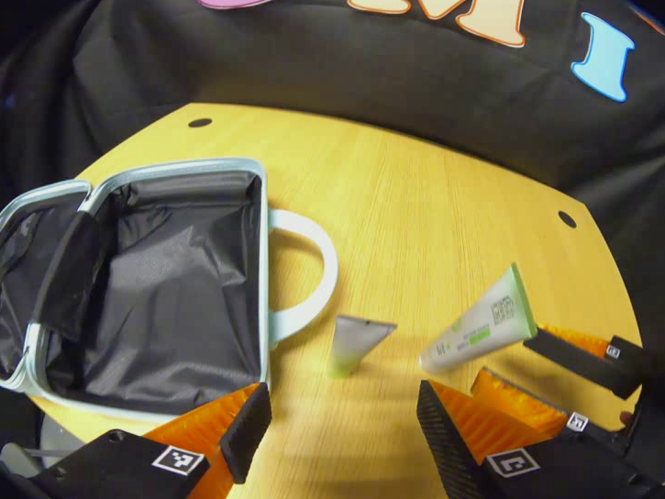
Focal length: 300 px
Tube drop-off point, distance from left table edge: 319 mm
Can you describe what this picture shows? An open light-blue case with a dark lining sits on a wooden table beside two pale tubes, with orange and black gripper fingers at the bottom and a dark cloth with colourful letters behind.
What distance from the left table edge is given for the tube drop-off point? 319 mm
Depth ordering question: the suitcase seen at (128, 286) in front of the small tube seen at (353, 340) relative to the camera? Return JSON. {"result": false}
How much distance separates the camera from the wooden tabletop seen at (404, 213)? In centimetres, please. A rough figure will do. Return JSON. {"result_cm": 42}
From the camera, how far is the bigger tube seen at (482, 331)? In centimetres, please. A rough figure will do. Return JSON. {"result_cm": 19}
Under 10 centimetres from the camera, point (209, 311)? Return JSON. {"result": false}
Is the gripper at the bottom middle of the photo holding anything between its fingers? No, its fingers are open and nothing is held between them.
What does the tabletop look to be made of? Light-coloured wood
